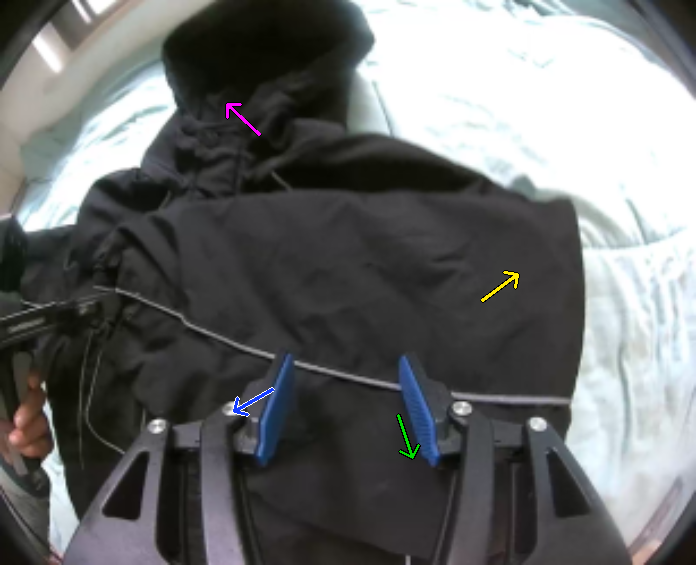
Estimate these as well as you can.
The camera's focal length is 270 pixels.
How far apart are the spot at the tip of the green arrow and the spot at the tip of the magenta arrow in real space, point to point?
About 360 mm, straight-line.
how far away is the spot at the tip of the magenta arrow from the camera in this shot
223 mm from the camera.
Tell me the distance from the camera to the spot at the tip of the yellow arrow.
It's about 135 mm away.
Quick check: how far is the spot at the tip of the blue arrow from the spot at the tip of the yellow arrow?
My estimate is 160 mm.
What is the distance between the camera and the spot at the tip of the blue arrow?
Roughly 72 mm from the viewpoint.
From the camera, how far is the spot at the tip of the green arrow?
113 mm or so.
